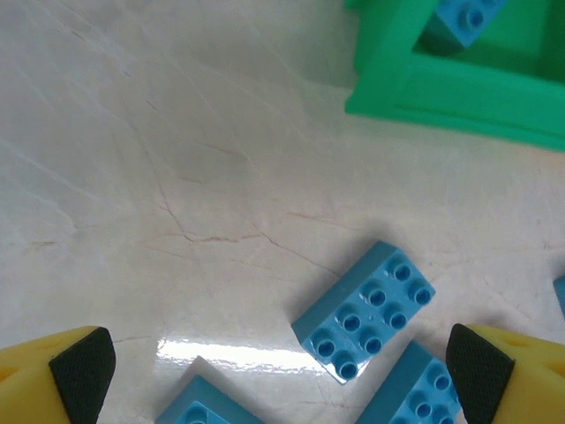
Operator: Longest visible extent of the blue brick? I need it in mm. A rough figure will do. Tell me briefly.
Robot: Looks like 61 millimetres.
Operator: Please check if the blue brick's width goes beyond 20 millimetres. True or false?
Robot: True.
